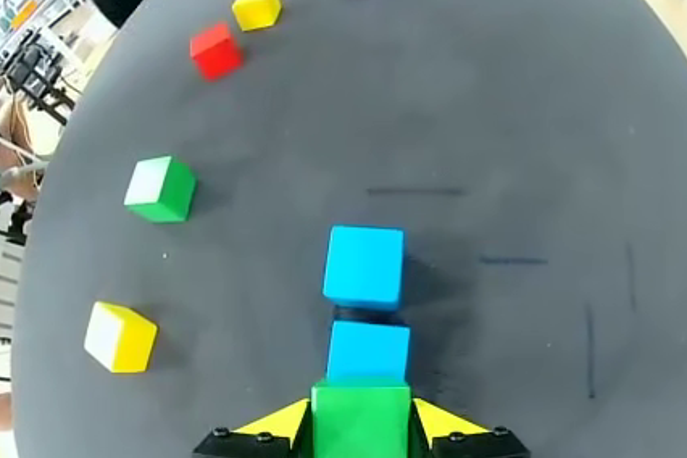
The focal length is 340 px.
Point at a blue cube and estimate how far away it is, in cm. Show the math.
Location: (365, 255)
Edges: (359, 306), (367, 227)
Apparent size = sqrt((367 - 359)^2 + (306 - 227)^2) = 79 px
Physical size ≈ 3.2 cm
Depth = focal length * physical size / apparent size = 340 * 3.2 / 79 = 13.8 cm
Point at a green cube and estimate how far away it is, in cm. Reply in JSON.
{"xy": [160, 194], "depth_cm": 15.6}
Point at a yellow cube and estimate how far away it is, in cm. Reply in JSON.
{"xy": [121, 336], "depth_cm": 14.2}
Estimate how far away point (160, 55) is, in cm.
22.9
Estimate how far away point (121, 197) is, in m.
0.194
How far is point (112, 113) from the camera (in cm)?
22.0
